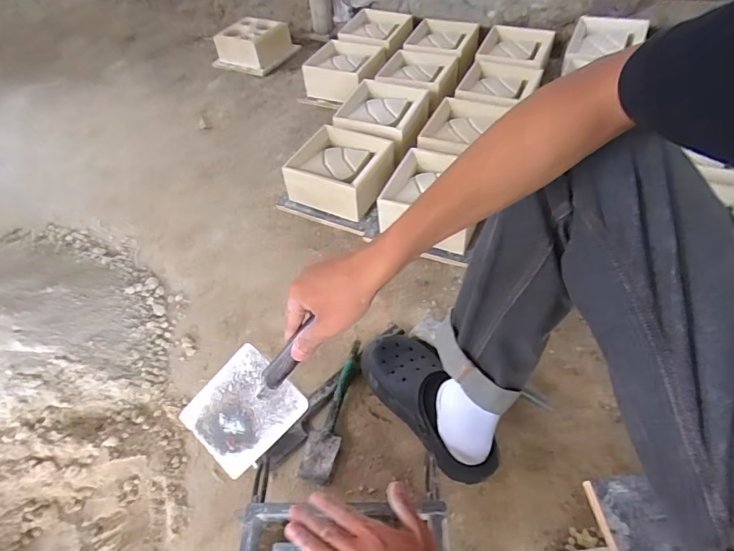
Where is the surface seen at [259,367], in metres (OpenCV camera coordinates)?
(-0.133, 0.113, 0.526)

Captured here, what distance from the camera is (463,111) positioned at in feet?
3.80

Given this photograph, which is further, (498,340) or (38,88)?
(38,88)

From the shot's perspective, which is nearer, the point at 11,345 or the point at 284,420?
the point at 284,420

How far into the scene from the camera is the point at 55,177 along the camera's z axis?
115.9cm

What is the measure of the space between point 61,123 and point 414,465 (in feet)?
4.74

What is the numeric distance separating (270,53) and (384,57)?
0.42 metres

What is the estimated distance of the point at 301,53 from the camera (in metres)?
1.58

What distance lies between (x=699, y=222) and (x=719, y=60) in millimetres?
182

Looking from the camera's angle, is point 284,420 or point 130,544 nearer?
point 284,420

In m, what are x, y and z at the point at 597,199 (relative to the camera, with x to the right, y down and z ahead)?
(0.227, -0.075, 0.421)

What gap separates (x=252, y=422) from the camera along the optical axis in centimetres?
52.8

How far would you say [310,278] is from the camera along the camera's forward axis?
16.04 inches

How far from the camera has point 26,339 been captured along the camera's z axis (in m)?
0.72

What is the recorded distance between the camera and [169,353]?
836 mm

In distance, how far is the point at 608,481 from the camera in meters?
0.47

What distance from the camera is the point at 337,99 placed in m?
1.37

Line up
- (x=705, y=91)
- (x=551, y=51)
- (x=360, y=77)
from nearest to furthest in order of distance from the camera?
(x=705, y=91) < (x=360, y=77) < (x=551, y=51)

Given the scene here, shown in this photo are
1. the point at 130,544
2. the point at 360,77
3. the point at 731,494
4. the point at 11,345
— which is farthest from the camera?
the point at 360,77

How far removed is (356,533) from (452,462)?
0.21 meters

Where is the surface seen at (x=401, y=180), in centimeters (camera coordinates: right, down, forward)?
(8.1, -22.1, 99.1)

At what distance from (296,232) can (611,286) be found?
2.454 feet

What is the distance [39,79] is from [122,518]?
5.547 feet
